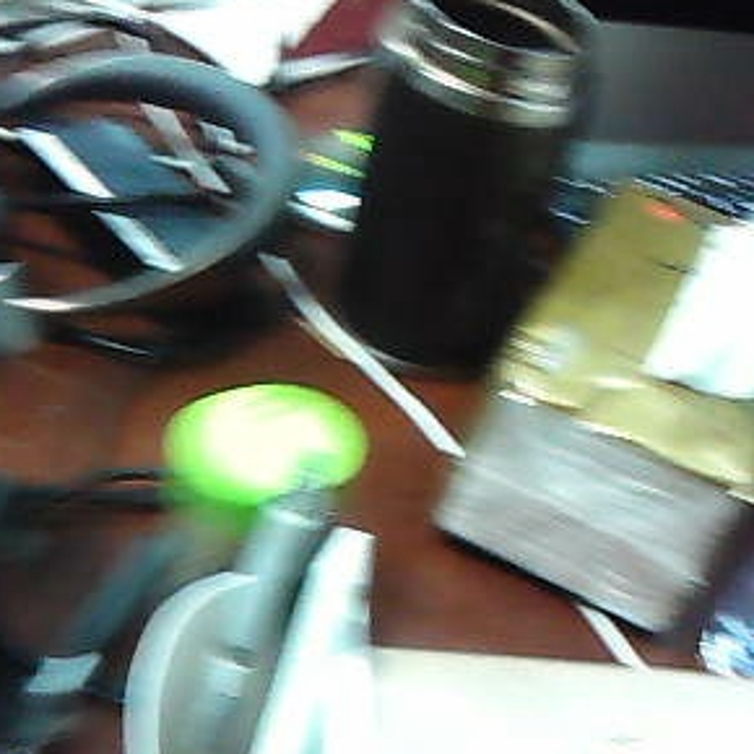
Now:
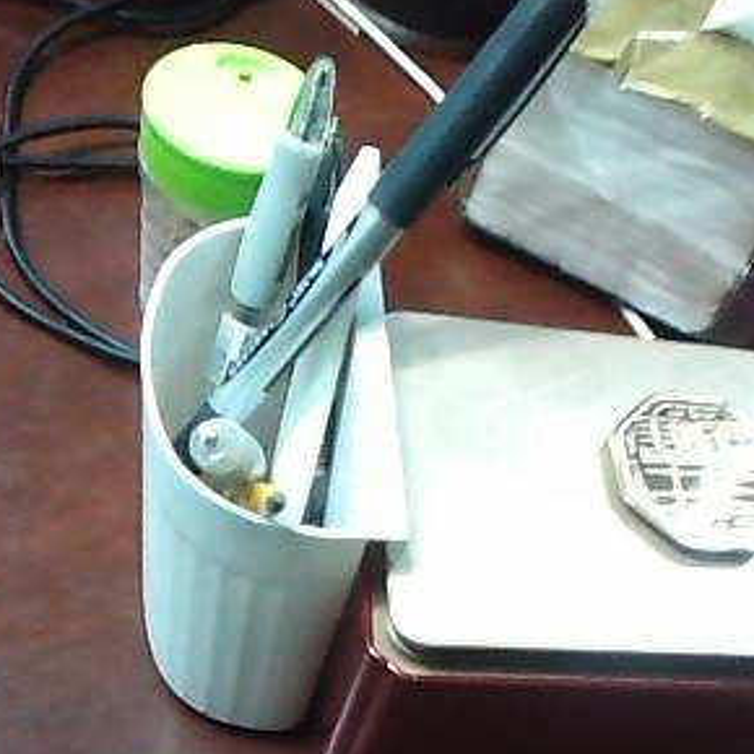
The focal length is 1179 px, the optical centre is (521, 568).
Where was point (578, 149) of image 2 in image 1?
[543, 475]
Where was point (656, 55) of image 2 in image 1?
[610, 402]
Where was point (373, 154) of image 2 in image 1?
[355, 539]
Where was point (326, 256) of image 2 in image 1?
[308, 622]
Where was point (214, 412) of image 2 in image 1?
[200, 750]
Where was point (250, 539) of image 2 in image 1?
out of view
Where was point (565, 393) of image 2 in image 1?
[523, 724]
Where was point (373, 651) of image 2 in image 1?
out of view
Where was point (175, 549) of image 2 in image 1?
out of view
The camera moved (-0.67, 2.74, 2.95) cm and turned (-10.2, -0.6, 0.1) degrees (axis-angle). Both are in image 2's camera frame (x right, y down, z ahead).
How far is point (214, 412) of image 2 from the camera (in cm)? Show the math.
In image 1: (200, 750)
Lens distortion: small
Without the rotation = (200, 750) rotated by (10.2, 0.6, -0.1) degrees = (217, 539)
Shift in y = 539 - 412 = 127 px
Pixels from centre = 539 - 568 = -29 px
Depth = (focal length × move down - pixels from centre × move ahead) / shift = (1179 × 2.74 - (-29) × 2.95) / 127 = (3230.46 - (-85.55)) / 127 = 3316.01 / 127 = 26.1 cm
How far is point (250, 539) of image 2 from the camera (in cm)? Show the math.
In image 1: out of view, so can't triangulate
Depth ≈ 23.6 cm
